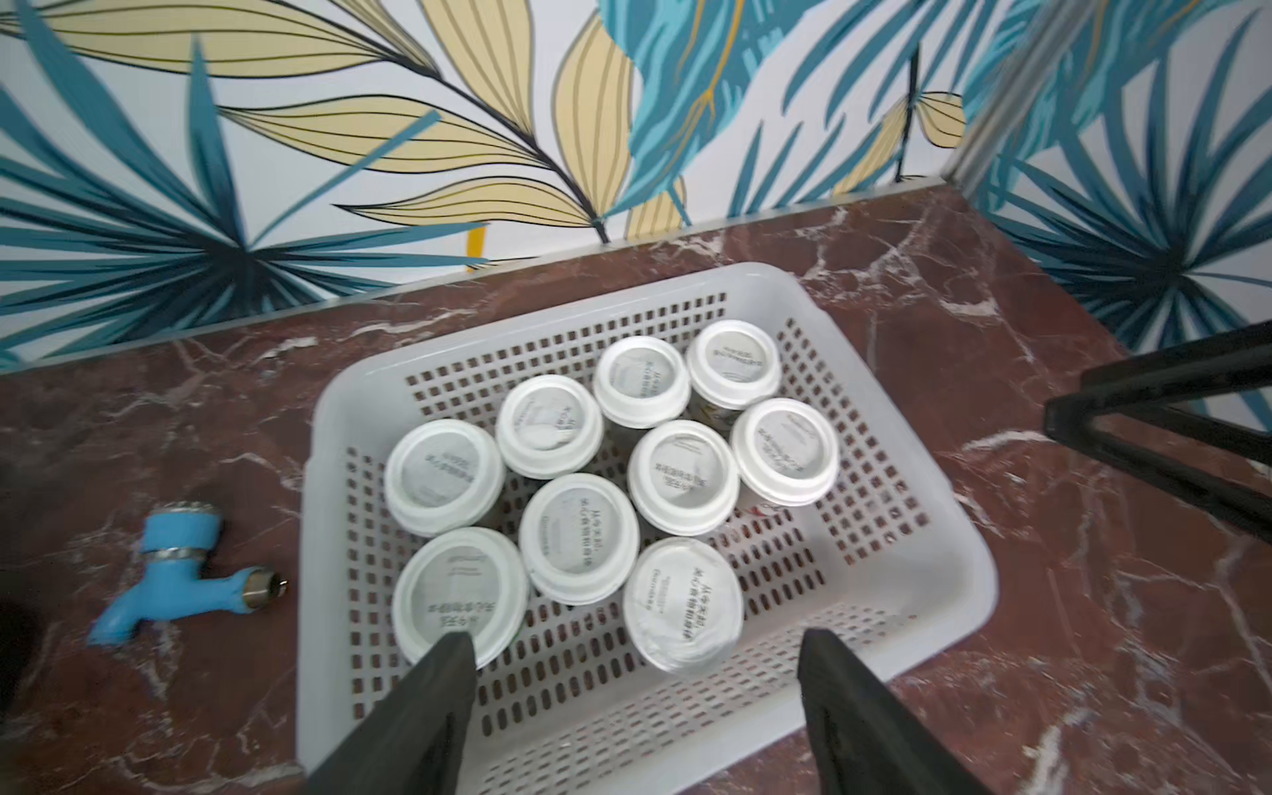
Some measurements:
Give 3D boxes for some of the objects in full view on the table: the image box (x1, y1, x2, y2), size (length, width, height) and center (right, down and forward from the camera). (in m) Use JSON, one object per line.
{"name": "blue plastic faucet", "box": [87, 503, 287, 645], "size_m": [0.116, 0.073, 0.037], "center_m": [-0.300, 0.109, 0.309]}

